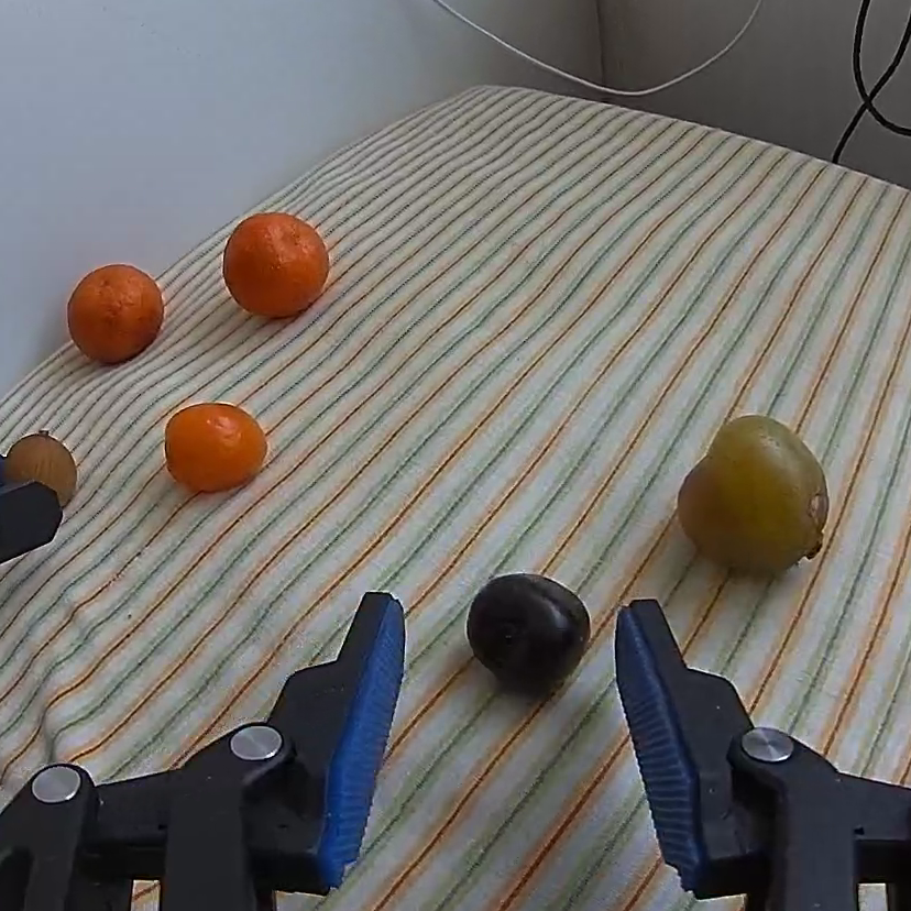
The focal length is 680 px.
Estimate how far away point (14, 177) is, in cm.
19.7
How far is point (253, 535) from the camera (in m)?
0.168
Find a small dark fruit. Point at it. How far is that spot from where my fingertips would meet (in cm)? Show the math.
Where the fingertips would meet: at (509, 631), depth ≈ 12.9 cm
Small dark fruit: at (529, 635), depth ≈ 12.7 cm
Forward = object depth - fingertip depth = 12.7 - 12.9 = -0.2 cm
Right of the fingertips ≈ 0.4 cm
Down from the fingertips ≈ 0.0 cm
Total distance = √(forward² + right² + down²) = √((-0.2)² + 0.4² + 0.0²) = 0.4 cm
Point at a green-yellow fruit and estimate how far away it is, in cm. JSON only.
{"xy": [753, 507], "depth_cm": 13.2}
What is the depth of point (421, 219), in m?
0.259
